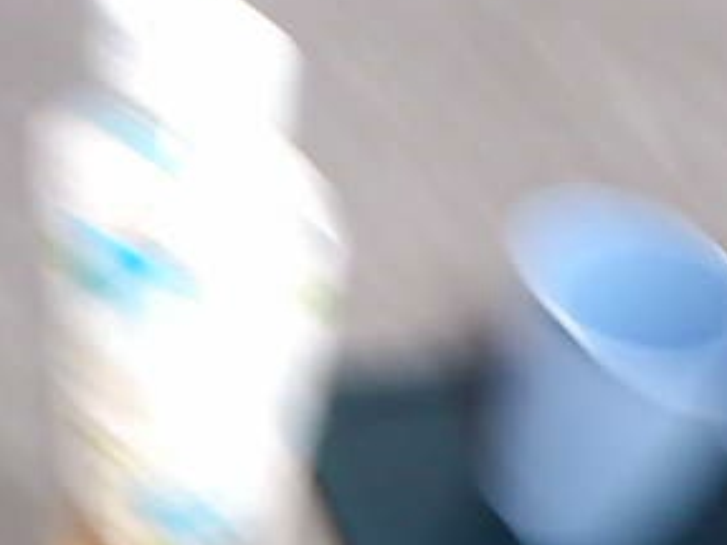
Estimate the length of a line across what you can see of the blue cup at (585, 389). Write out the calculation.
Physical size ≈ 12.7 cm
Endpoints: (492, 502), (709, 241)
Apparent size = √((709 − 492)² + (502 − 241)²) = 339 px
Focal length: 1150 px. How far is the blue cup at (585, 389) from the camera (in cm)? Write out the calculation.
Distance = focal length × physical size ÷ apparent size = 1150 × 12.7 ÷ 339 = 43.1 cm
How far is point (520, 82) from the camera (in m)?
0.70
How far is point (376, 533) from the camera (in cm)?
43.8
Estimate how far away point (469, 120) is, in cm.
65.8
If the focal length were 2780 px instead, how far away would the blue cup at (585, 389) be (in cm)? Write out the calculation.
Distance = focal length × physical size ÷ apparent size = 2780 × 12.7 ÷ 339 = 104.1 cm
